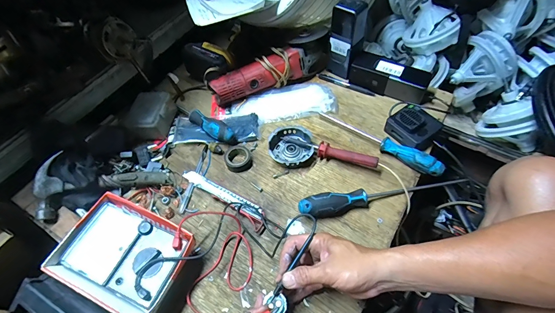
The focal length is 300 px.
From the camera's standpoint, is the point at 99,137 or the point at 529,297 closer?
the point at 529,297

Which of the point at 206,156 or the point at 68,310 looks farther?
the point at 206,156

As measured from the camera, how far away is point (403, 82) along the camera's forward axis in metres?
0.61

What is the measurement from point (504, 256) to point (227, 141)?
1.496 feet

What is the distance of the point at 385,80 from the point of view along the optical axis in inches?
24.58

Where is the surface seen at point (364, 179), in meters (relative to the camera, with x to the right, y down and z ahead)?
(0.156, 0.041, 0.545)

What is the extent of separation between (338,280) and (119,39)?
590 mm

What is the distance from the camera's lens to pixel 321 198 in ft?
1.59

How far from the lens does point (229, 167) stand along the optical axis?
57.5 cm

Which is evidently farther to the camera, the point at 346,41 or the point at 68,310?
the point at 346,41

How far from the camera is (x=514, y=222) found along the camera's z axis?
34.3 cm

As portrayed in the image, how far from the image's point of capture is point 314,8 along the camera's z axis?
624 mm

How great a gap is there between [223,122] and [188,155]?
9.5cm

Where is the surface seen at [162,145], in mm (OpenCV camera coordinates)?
(-231, -22, 610)

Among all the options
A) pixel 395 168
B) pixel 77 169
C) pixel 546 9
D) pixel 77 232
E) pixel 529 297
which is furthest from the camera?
pixel 546 9

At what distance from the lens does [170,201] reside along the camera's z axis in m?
0.55

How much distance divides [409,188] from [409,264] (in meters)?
0.20

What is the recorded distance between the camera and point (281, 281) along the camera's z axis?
39.4cm

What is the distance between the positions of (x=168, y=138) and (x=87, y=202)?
18.6 centimetres

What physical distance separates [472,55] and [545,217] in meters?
0.53

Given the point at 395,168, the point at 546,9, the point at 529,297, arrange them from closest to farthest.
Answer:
the point at 529,297, the point at 395,168, the point at 546,9

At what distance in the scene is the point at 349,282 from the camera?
37.1 centimetres

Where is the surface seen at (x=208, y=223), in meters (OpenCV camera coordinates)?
(-0.118, 0.114, 0.521)
